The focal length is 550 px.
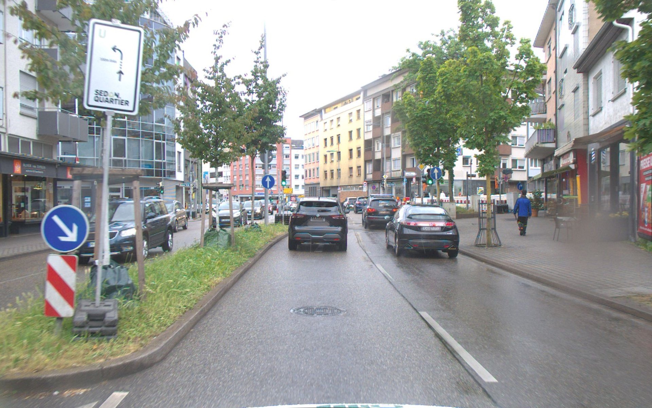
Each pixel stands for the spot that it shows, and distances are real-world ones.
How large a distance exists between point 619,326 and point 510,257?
750 cm

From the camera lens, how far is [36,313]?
5.57 meters

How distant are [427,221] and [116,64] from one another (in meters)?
10.8

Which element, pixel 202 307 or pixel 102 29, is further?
pixel 202 307

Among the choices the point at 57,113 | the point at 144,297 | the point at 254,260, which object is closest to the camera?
the point at 144,297

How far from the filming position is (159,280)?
6.87 m

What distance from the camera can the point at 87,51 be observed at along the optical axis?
6401 millimetres

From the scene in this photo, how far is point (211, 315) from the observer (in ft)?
23.4

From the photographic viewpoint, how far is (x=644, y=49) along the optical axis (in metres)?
8.05

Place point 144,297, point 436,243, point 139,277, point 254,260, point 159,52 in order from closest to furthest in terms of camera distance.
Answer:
point 144,297 → point 159,52 → point 139,277 → point 254,260 → point 436,243

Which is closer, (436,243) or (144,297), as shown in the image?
(144,297)

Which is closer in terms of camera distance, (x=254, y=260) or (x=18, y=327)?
(x=18, y=327)

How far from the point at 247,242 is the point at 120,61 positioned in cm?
898

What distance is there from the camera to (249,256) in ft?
43.6

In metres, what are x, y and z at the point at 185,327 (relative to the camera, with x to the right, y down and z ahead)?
(-1.59, 1.32, 5.98)

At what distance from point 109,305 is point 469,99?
600 inches

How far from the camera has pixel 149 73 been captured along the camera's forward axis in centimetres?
636

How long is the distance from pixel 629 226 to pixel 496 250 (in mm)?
4844

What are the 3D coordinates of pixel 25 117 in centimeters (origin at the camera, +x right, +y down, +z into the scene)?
(-1392, -362, 2494)

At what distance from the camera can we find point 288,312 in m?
7.43

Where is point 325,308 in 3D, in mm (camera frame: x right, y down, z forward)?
(-84, 1443, 7703)

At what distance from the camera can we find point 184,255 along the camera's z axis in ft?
35.5

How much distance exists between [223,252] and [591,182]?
18750 millimetres
